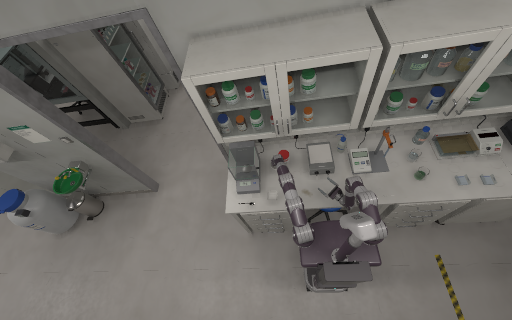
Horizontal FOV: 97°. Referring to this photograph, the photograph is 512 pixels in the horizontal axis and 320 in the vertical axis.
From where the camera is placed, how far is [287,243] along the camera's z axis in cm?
254.0

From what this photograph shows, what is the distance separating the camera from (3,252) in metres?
3.149

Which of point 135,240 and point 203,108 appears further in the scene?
point 135,240

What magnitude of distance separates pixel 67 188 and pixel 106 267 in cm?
109.9

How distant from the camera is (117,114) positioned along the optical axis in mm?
3707

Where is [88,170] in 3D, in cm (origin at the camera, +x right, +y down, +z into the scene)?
(-190.8, 12.0, 260.2)

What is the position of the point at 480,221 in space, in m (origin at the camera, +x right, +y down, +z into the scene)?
(2.155, 0.590, 2.192)

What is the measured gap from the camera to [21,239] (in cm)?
320.2

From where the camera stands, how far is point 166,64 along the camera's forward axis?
3823 mm

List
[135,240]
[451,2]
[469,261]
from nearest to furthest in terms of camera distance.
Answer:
[451,2]
[469,261]
[135,240]

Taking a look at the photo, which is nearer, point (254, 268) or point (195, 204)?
point (254, 268)

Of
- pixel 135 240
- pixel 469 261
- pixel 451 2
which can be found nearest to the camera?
pixel 451 2

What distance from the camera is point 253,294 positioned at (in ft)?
7.720

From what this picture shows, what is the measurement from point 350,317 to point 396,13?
2399 mm

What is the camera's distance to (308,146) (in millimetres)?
1951

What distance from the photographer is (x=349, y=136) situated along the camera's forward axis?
6.700 feet

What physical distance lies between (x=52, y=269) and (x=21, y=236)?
0.864 meters

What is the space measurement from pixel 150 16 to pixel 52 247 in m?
3.449

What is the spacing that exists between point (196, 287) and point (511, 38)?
9.737ft

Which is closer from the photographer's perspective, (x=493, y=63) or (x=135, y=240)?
(x=493, y=63)

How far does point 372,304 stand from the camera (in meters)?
2.137

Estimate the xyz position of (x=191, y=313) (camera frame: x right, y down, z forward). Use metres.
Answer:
(-0.669, 1.592, 2.369)

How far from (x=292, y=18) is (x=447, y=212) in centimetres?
200.4
